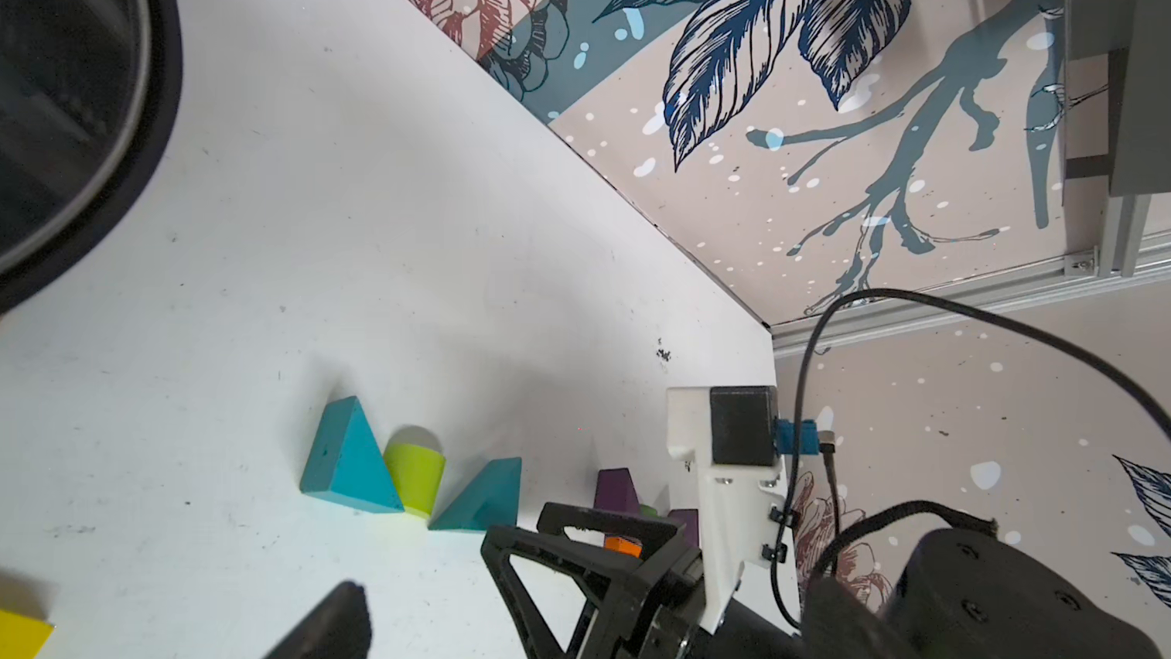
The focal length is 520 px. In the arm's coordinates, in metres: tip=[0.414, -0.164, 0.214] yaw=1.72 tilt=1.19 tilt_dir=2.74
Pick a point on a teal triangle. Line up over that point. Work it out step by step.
Teal triangle: pixel (348, 476)
Going straight down, the gripper lands at: (183, 587)
Error right in the picture ≈ 0.041 m
Error up in the picture ≈ 0.041 m
Picture right, in the arm's axes = (cos(yaw), sin(yaw)) = (cos(1.72), sin(1.72)) = (-0.149, 0.989)
Picture up, in the arm's axes = (-sin(yaw), cos(yaw)) = (-0.989, -0.149)
Move = error right · picture right + error up · picture up = 0.041 · (-0.149, 0.989) + 0.041 · (-0.989, -0.149) = (-0.047, 0.034) m
New position = tip + move = (0.414, -0.164) + (-0.047, 0.034) = (0.367, -0.130) m
Length of the move = √((-0.047)² + 0.034²) = 0.058 m
Lined up before the move (within 0.02 m)? 0.058 ≥ 0.02, so no
